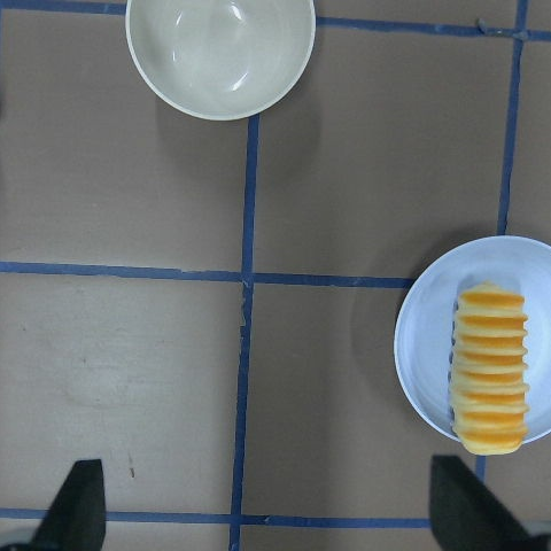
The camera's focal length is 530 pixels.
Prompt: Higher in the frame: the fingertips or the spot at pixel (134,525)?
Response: The fingertips are higher in the frame.

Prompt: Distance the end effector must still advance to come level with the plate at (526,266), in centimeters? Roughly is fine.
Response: About 35 cm.

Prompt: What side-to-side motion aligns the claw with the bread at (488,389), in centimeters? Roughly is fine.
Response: About 22 cm to the right.

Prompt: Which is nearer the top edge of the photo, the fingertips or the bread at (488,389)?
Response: The bread at (488,389) is nearer the top of the photo than the fingertips.

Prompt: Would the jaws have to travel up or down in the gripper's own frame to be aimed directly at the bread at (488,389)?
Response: Shift down.

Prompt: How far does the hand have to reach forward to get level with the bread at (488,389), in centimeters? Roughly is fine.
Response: The bread at (488,389) is 30 cm ahead.

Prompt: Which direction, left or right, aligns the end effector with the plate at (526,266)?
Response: It's right for the plate at (526,266).

